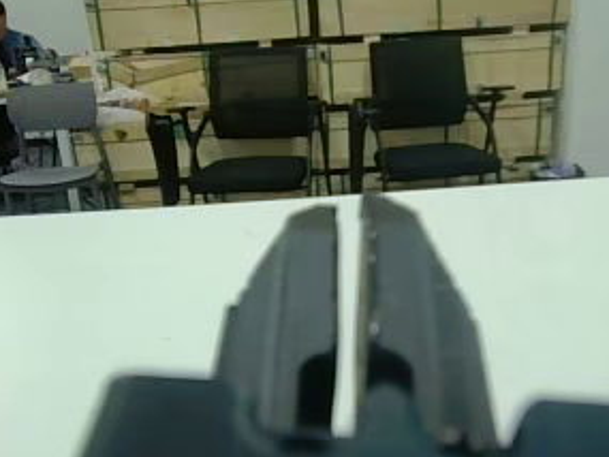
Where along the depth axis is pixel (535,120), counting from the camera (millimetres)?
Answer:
2555
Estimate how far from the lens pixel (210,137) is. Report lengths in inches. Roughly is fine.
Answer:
99
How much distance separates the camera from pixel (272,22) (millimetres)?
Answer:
2620
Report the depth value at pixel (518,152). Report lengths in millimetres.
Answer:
2590
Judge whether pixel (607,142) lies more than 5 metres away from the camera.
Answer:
No.
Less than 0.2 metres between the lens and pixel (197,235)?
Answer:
No.
